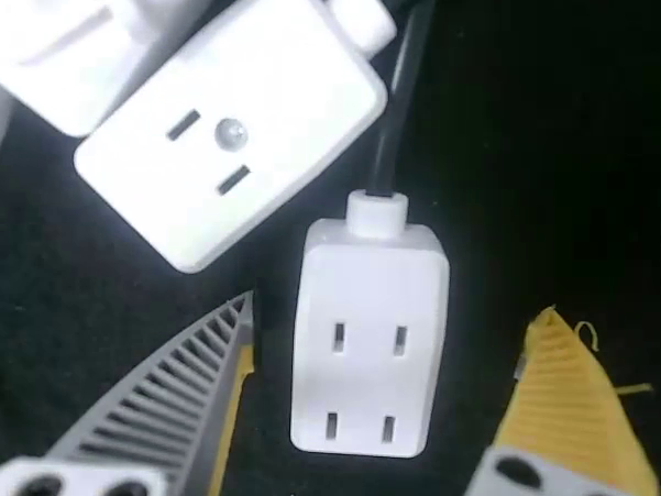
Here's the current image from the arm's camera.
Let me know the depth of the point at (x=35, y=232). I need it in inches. ~4.3 inches
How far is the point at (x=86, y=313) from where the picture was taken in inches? ~4.6 inches
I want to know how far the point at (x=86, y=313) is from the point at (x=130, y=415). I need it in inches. ~1.7 inches
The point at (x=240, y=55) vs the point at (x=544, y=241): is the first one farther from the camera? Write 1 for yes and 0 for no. 0
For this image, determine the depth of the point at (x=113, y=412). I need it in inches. ~3.3 inches
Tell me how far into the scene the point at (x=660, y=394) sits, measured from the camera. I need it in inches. ~4.8 inches
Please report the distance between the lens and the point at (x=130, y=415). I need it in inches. ~3.3 inches
